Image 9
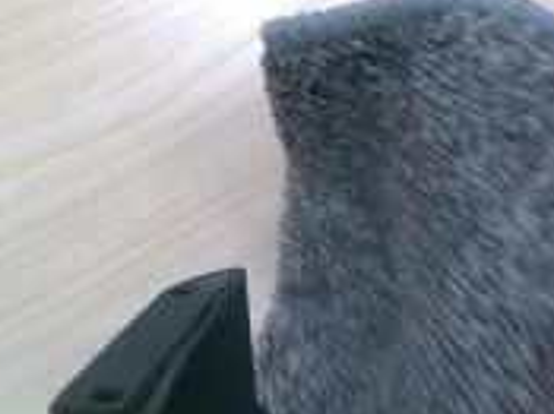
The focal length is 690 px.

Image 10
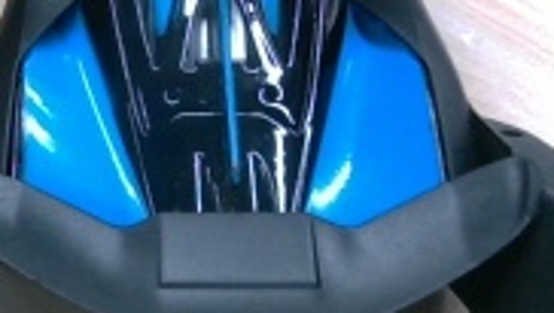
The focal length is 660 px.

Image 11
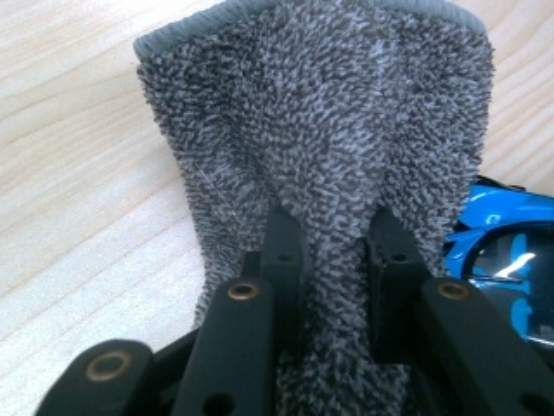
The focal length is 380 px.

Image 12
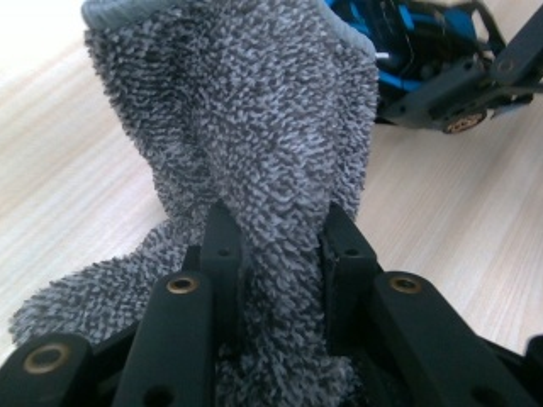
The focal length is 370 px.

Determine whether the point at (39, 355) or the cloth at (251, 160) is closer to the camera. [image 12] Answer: point at (39, 355)
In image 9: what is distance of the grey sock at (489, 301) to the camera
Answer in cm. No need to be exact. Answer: 14
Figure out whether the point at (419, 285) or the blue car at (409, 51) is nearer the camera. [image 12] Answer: point at (419, 285)
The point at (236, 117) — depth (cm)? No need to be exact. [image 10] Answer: 8
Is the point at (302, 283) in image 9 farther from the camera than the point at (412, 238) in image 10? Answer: Yes.
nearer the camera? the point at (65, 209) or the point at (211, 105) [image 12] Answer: point at (211, 105)
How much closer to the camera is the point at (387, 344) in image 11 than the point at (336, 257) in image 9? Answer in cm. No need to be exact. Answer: 9
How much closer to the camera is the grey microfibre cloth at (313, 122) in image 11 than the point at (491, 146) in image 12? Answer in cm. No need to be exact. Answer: 16
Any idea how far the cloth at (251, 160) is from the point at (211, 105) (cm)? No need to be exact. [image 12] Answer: 2
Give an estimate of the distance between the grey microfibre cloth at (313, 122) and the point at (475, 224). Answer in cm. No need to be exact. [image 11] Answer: 7
